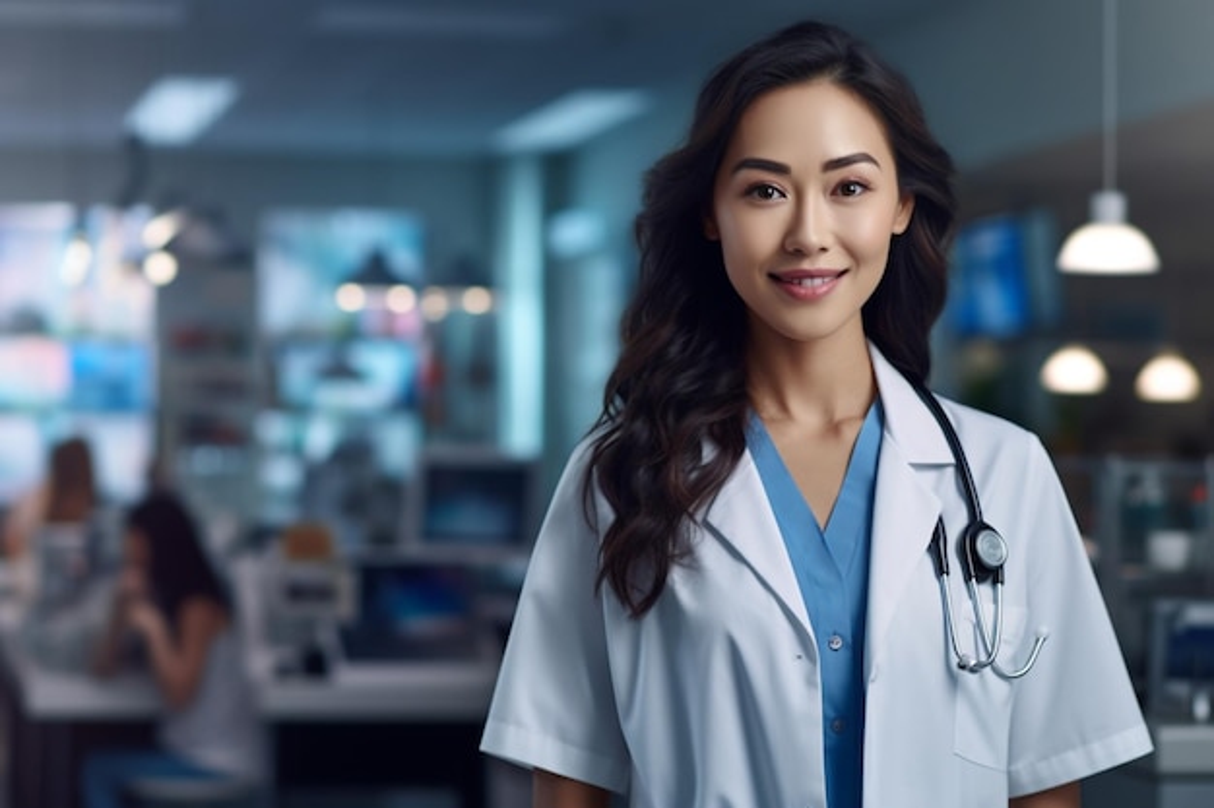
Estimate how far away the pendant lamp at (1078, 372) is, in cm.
660.4
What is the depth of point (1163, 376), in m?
7.066
